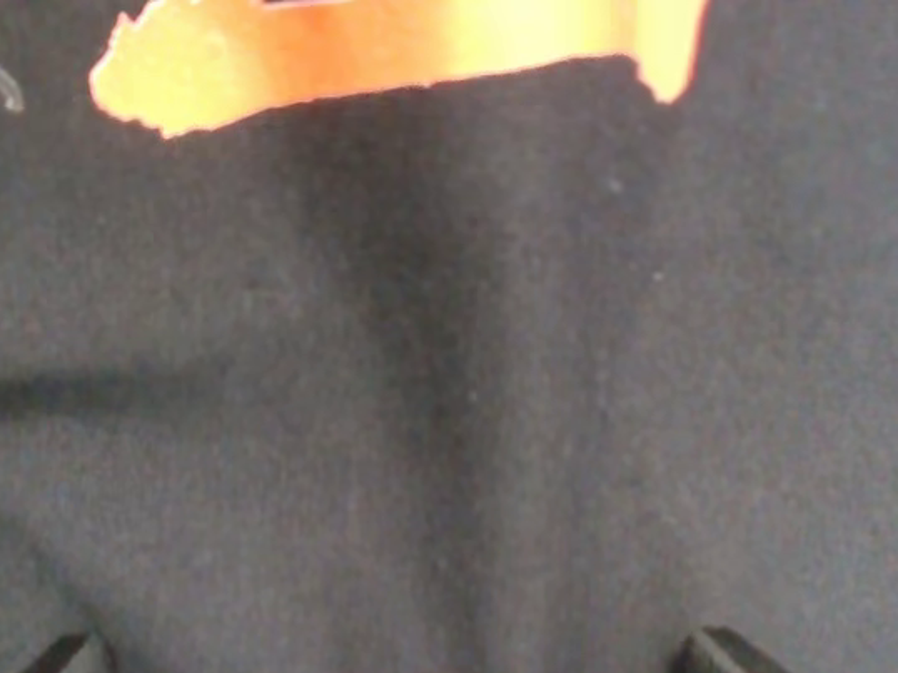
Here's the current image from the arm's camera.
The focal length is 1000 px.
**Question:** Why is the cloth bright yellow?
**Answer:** It isn't; it's dark grey.

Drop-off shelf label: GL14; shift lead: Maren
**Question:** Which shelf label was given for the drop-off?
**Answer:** The drop-off shelf label is GL14.

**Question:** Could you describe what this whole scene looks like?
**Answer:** A dark grey, softly creased fabric fills most of the view, with a bright orange shape with uneven edges crossing the top. The tips of what look like gripper fingers poke in at the two bottom corners.

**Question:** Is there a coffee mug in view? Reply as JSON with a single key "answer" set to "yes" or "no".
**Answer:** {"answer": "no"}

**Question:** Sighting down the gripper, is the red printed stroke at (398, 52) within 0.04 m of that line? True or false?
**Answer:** false

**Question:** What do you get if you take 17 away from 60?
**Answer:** 43

